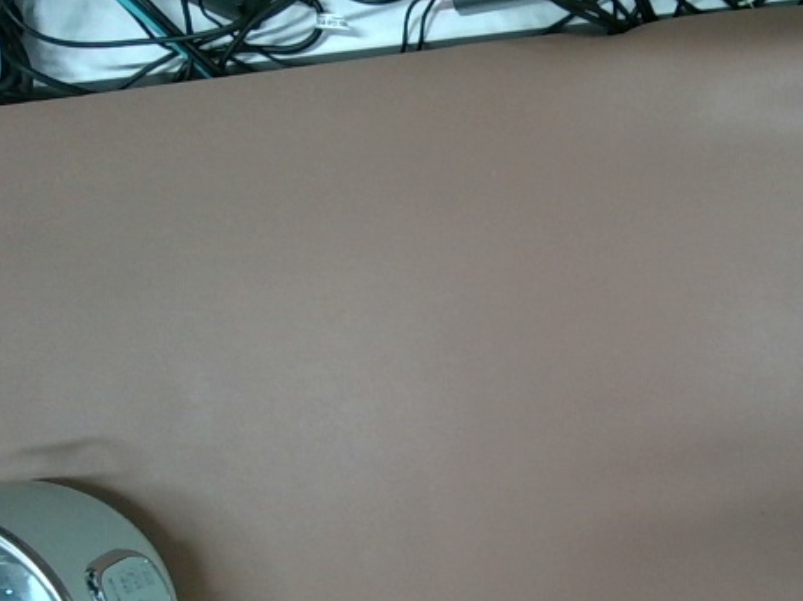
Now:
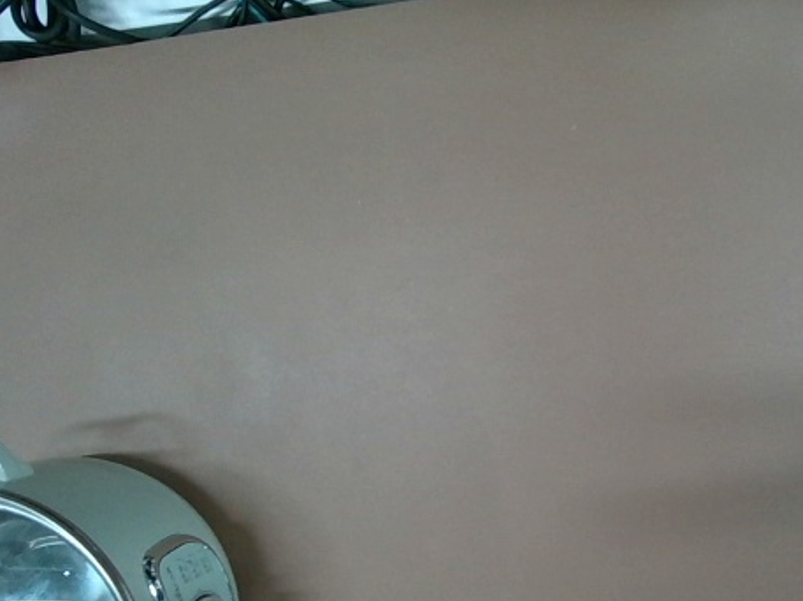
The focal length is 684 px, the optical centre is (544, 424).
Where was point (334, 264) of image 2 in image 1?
[274, 296]
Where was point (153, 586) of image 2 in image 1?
[96, 597]
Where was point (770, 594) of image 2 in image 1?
[682, 593]
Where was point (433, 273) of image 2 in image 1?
[366, 304]
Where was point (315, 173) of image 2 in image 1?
[256, 213]
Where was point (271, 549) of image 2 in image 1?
[212, 565]
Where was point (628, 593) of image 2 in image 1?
[552, 596]
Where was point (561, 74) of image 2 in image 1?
[481, 127]
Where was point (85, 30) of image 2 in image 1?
[36, 83]
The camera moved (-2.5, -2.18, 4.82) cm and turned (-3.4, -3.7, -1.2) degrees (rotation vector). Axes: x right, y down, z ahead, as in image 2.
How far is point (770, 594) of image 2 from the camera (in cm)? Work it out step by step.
In image 1: (682, 593)
Lens distortion: small
Without the rotation = (682, 593) rotated by (3.4, 3.7, 1.2) degrees = (723, 556)
Disparity in x = 723 - 770 = -47 px
Pixels from centre = 723 - 544 = 179 px
Depth = (focal length * move right - pixels from centre * move ahead) / disparity = (684 * (-2.5) - 179 * 4.82) / (-47) = (-1710 - 862.78) / (-47) = -2572.78 / (-47) = 54.7 cm
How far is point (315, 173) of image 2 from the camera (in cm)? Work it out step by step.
In image 1: (256, 213)
Lens distortion: small
Without the rotation = (256, 213) rotated by (3.4, 3.7, 1.2) degrees = (306, 168)
Disparity in x = 306 - 315 = -9 px, too small to triangulate
Depth: about 53.2 cm
